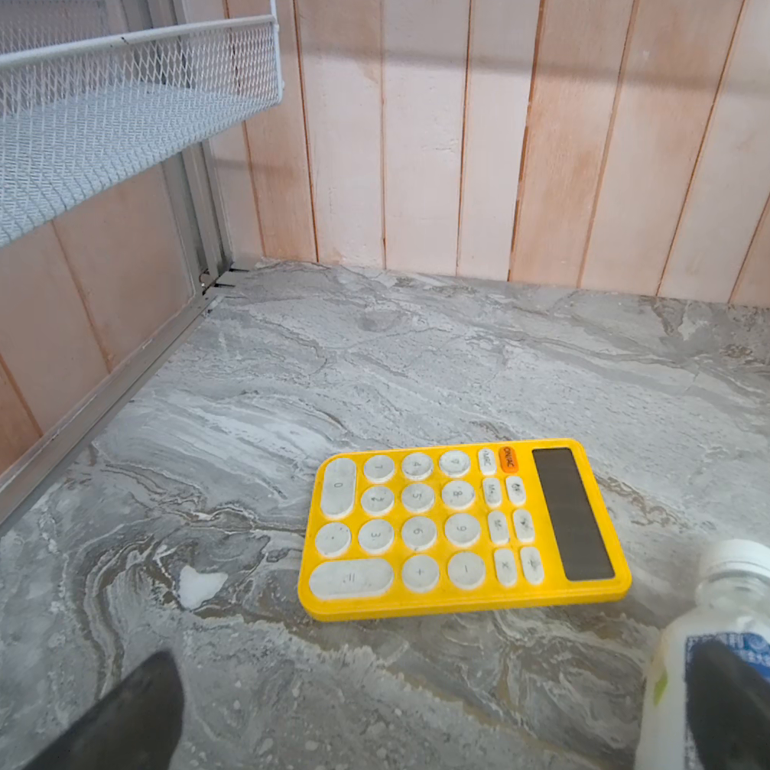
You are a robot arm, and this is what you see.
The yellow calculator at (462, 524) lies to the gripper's right.
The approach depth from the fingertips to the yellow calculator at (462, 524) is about 116 millimetres.
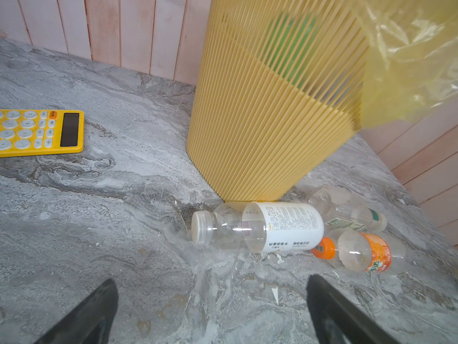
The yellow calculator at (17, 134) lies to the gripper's left.
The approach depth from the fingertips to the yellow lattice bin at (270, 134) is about 141 millimetres.
